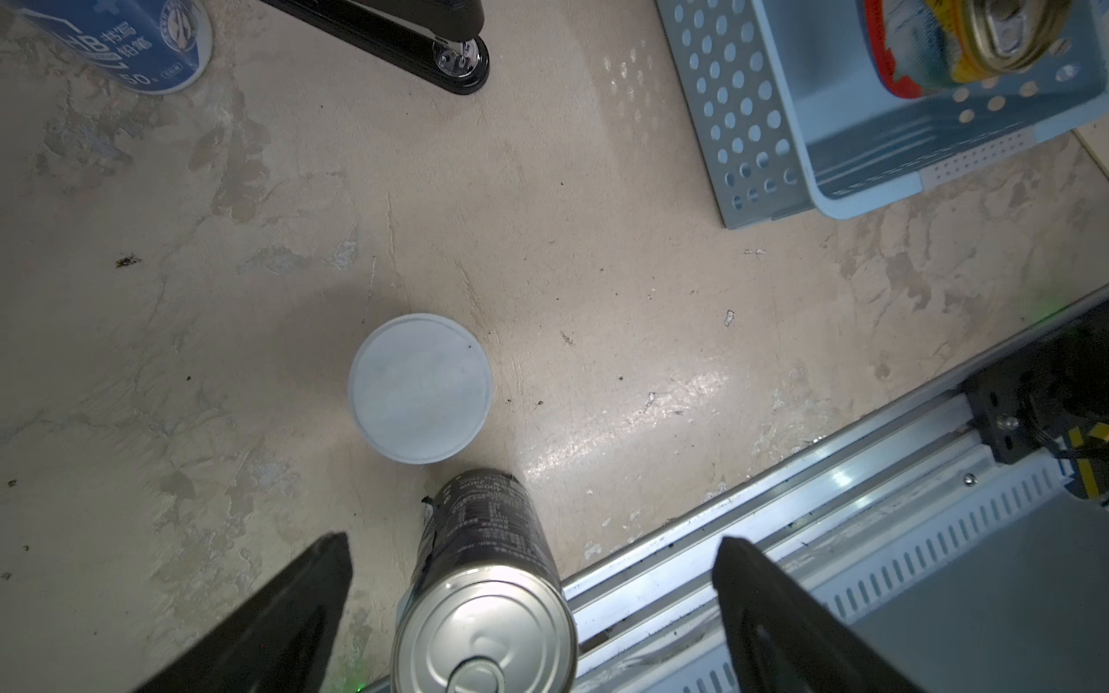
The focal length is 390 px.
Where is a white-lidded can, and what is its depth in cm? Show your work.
Location: (420, 387)
Edges: (396, 317), (445, 459)
Apparent size = √((445 − 396)² + (459 − 317)²) = 150 px
True size ≈ 6.5 cm
Depth = focal length × true size / apparent size = 390 × 6.5 / 150 = 16.9 cm
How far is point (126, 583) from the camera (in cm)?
22.6
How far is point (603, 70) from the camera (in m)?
0.263
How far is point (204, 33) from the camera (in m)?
0.222
